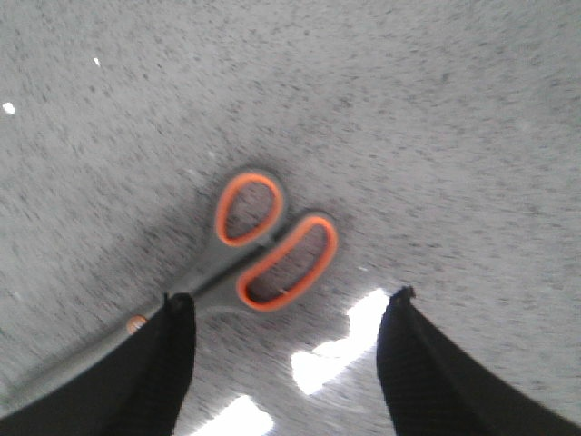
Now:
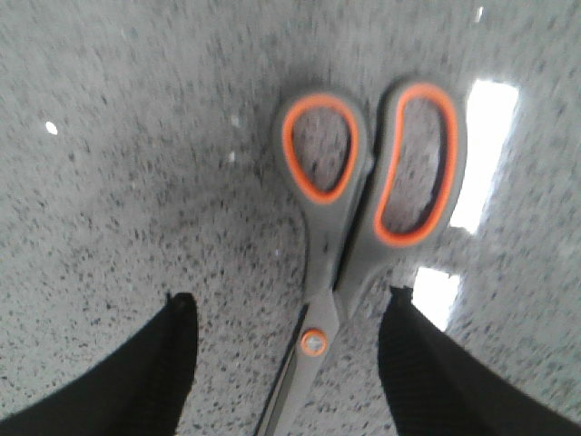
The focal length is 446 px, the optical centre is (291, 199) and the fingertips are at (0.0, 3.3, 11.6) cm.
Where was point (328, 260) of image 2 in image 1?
[196, 278]
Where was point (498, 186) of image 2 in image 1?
[324, 315]
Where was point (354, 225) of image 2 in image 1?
[227, 272]
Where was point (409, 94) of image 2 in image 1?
[319, 220]
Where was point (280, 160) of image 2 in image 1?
[219, 198]
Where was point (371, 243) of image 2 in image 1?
[229, 292]
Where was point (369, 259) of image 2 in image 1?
[221, 300]
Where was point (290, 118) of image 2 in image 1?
[244, 179]
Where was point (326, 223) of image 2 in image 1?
[211, 256]
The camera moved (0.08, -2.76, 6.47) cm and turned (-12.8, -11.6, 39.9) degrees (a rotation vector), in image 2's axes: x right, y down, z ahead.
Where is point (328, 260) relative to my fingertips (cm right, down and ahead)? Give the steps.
Match in image 1: (196, 278)
Lens distortion: small
Without the rotation = (196, 278) rotated by (12.8, 11.6, -39.9) degrees = (319, 196)
Parallax in y = 196 - 260 = -64 px
Pixels from centre = 196 - 199 = -3 px
Depth = (focal length * move down - pixels from centre * move ahead) / parallax = (446 * (-2.76) - (-3) * 6.47) / (-64) = (-1230.96 - (-19.41)) / (-64) = -1211.55 / (-64) = 18.9 cm
Right of the camera = (x - centre x) * depth / focal length = (328 - 291) * 18.9 / 446 = 1.6 cm
Down from the camera = (y - centre y) * depth / focal length = (260 - 199) * 18.9 / 446 = 2.6 cm
From the fingertips = (right, down, depth) - fingertips = (1.6, 2.6, 18.9) - (0.0, 3.3, 11.6) = (1.6, -0.7, 7.3) cm
Would the fingertips close on that exact spot? no
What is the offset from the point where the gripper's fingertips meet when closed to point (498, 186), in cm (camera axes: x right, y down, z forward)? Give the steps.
Match in image 1: (324, 315)
Lens distortion: small
Without the rotation = (324, 315) rotated by (12.8, 11.6, -39.9) degrees = (444, 143)
Parallax in x = 444 - 498 = -54 px
Pixels from centre = 444 - 291 = 153 px
Depth = (focal length * move right - pixels from centre * move ahead) / parallax = (446 * 0.08 - 153 * 6.47) / (-54) = (35.68 - 989.91) / (-54) = -954.23 / (-54) = 17.7 cm
Right of the camera = (x - centre x) * depth / focal length = (498 - 291) * 17.7 / 446 = 8.2 cm
Down from the camera = (y - centre y) * depth / focal length = (186 - 199) * 17.7 / 446 = -0.5 cm
From the fingertips = (right, down, depth) - fingertips = (8.2, -0.5, 17.7) - (0.0, 3.3, 11.6) = (8.2, -3.8, 6.1) cm
Would the fingertips close on that exact spot? no
